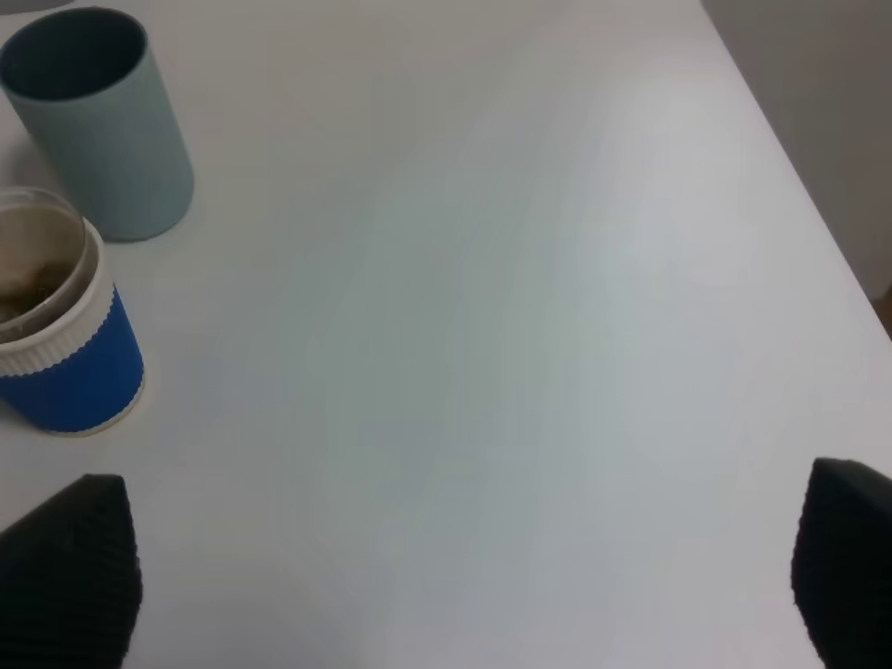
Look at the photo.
Reading the image line by line, starting at the top like a page of text, which of the blue-banded cup or the teal tumbler comes earlier?
the teal tumbler
Would the blue-banded cup be right of centre in a horizontally flipped copy of this image?
yes
In standard image coordinates, is the x value of the teal tumbler greater than half the image width?
no
